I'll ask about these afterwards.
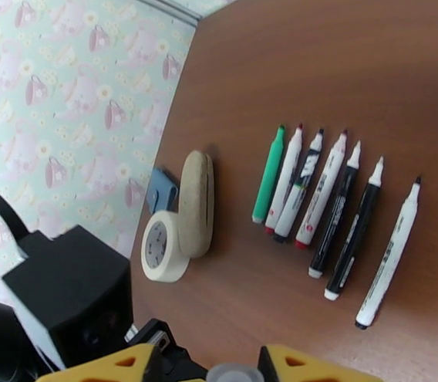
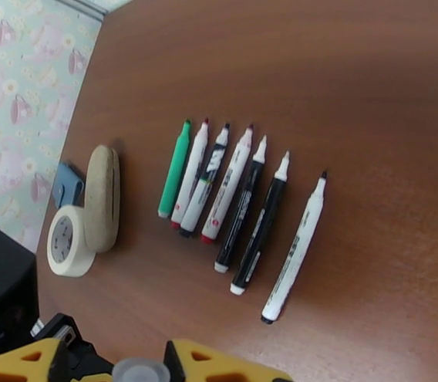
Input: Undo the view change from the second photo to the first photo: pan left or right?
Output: right
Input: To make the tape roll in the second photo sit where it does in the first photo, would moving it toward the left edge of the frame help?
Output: no
